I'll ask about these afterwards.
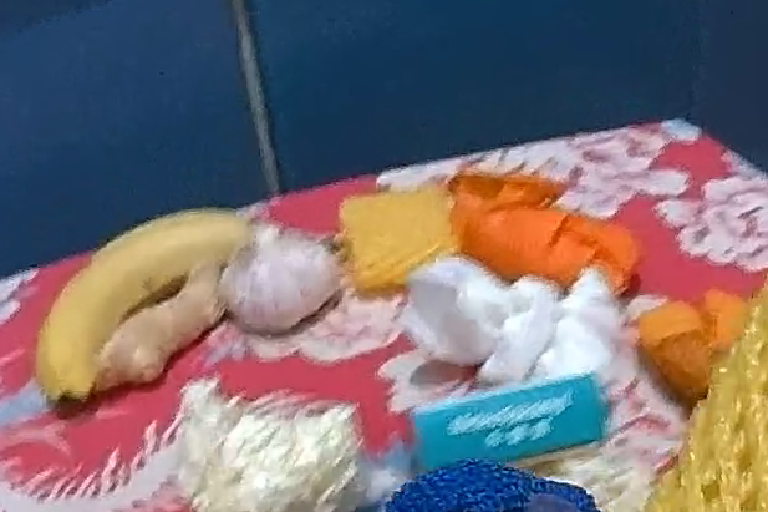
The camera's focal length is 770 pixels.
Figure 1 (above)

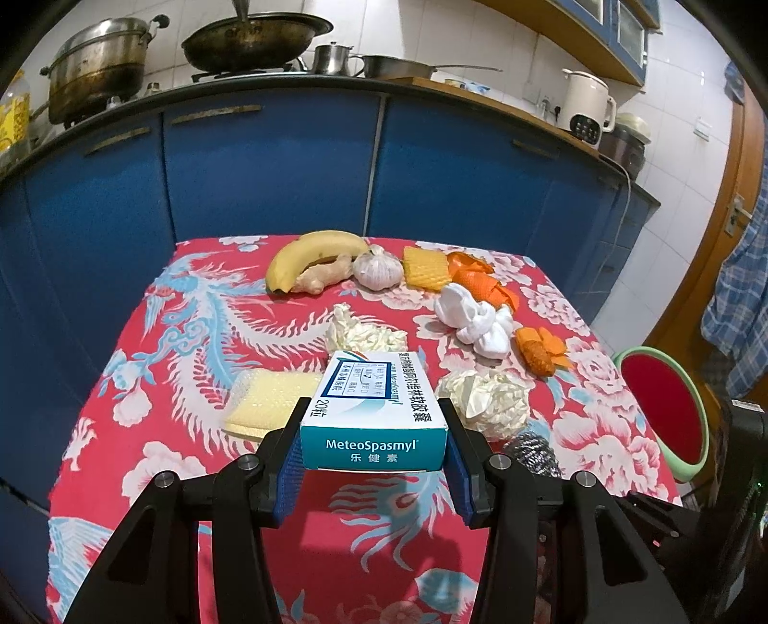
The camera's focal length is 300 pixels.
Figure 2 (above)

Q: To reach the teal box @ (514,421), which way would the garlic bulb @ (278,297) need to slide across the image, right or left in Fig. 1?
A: right
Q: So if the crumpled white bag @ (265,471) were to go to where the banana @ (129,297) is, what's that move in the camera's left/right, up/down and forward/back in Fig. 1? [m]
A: left 0.103 / up 0.064 / forward 0.128
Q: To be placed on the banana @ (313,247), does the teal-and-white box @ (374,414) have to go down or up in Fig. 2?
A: up
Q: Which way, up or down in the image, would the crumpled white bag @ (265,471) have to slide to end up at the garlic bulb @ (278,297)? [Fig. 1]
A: up
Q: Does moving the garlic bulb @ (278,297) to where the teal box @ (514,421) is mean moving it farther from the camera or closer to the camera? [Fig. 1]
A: closer
